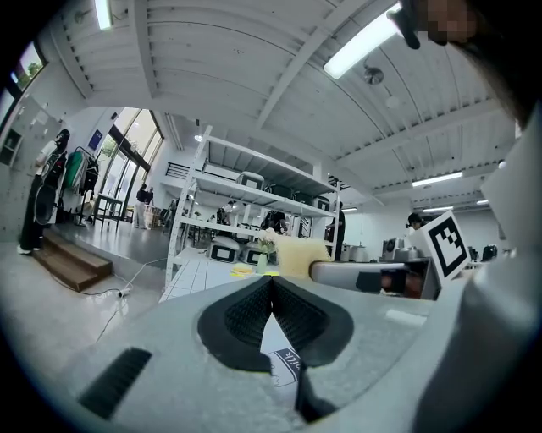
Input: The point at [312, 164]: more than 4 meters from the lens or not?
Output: nope
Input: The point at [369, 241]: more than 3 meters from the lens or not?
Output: yep
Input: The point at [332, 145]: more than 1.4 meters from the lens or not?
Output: yep
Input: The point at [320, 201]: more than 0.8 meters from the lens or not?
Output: yep
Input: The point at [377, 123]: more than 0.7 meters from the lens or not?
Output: yep
